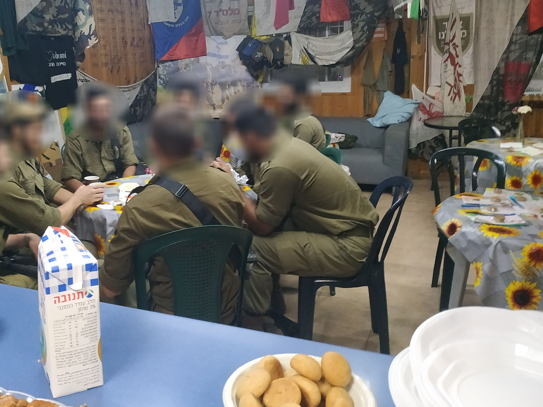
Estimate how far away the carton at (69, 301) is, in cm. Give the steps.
Opposite edges: (62, 225), (69, 394)
Actual size ~ 26.0 cm
Size in pixels = sqrt((69 - 62)**2 + (394 - 225)**2) = 169 px
Focal length ~ 510 px
Depth = focal length * actual size / size in pixels = 510 * 26.0 / 169 = 78.5 cm
